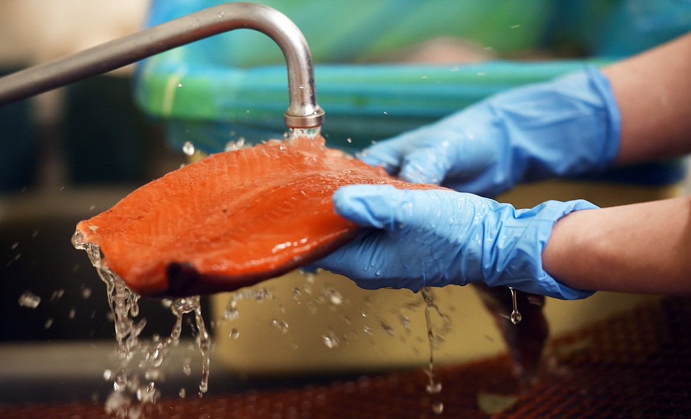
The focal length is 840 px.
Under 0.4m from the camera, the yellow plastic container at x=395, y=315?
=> no
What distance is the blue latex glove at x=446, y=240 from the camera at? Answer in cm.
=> approx. 64.9cm
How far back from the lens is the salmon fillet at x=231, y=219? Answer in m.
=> approx. 0.626m
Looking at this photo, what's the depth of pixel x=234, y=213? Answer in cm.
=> approx. 63.2cm
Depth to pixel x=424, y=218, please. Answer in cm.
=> approx. 63.4cm
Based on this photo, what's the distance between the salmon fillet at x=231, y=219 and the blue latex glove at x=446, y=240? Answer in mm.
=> approx. 165mm
